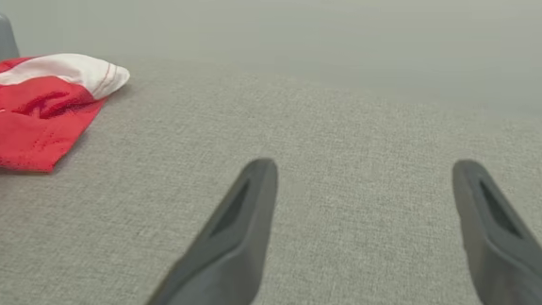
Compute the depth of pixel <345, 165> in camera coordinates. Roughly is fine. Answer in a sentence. That's 31cm.
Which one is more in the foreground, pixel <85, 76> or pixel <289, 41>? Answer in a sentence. The nearer one is pixel <85, 76>.
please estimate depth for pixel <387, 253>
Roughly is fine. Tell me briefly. About 24cm.
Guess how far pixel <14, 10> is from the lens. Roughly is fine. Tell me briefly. Estimated at 86cm.
